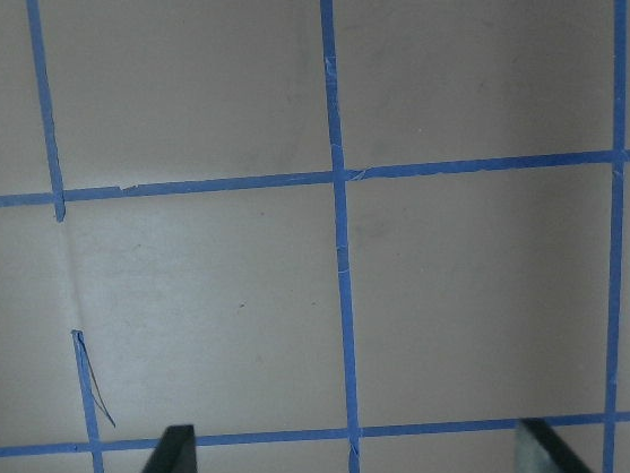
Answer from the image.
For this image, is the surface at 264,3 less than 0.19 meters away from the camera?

no

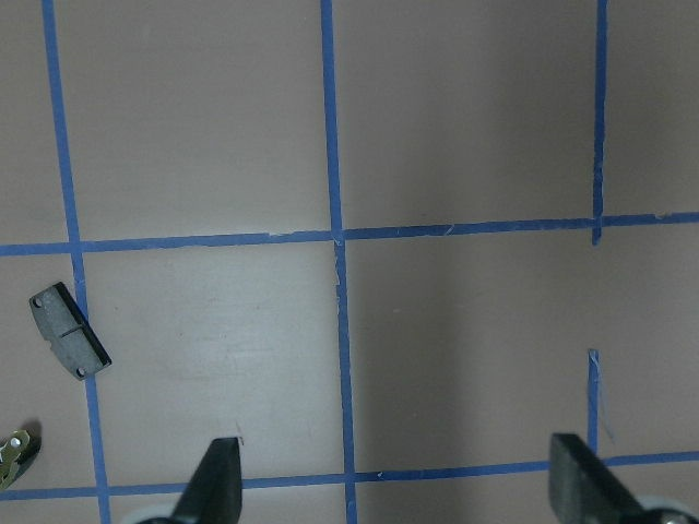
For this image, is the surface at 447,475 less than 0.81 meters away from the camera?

yes

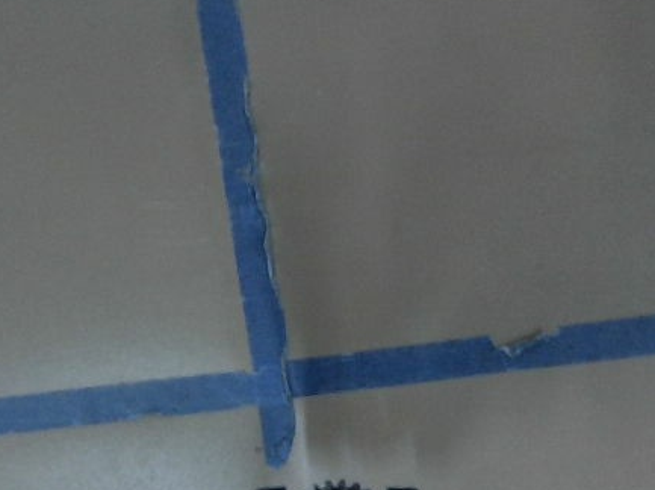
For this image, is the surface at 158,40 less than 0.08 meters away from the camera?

no

